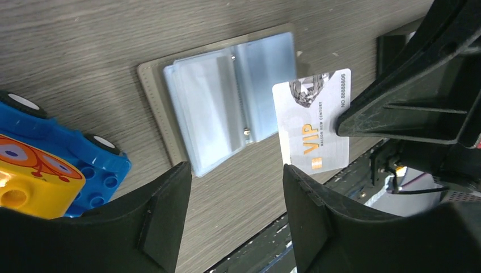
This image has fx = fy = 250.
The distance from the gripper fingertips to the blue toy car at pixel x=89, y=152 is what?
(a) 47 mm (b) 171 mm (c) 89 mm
(c)
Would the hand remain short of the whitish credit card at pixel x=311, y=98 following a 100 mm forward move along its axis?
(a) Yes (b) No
(b)
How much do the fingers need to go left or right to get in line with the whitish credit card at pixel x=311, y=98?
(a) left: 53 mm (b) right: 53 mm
(b)
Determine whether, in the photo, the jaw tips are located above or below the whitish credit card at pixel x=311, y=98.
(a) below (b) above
(a)
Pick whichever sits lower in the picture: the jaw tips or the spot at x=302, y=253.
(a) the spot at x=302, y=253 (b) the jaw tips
(a)
